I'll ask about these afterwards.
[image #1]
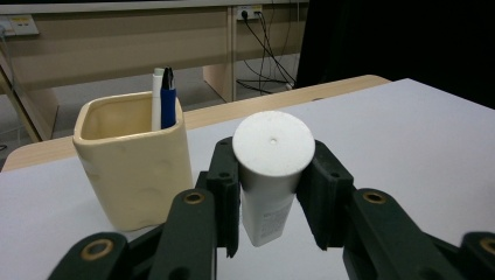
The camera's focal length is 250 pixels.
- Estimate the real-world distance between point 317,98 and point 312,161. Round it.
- 19 inches
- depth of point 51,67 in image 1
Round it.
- 52 inches
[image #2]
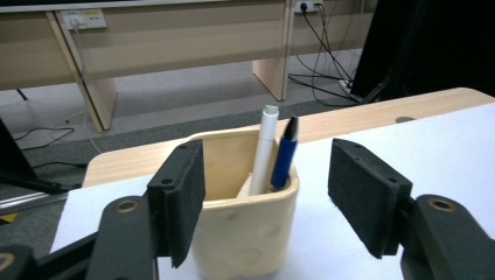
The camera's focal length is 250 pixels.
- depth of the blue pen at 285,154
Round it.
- 7 inches
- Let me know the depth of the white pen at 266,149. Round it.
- 8 inches
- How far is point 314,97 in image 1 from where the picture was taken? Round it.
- 22 inches
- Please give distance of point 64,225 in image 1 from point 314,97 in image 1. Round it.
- 19 inches
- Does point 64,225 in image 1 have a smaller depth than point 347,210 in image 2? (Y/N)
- N
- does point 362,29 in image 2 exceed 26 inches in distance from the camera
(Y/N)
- Y
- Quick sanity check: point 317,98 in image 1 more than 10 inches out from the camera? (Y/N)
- Y
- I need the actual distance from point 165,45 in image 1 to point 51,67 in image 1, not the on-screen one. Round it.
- 23 inches
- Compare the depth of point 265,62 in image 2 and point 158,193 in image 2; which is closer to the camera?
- point 158,193 in image 2
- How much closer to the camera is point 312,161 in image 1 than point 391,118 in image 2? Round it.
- 15 inches
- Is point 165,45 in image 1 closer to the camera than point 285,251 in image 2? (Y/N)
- N
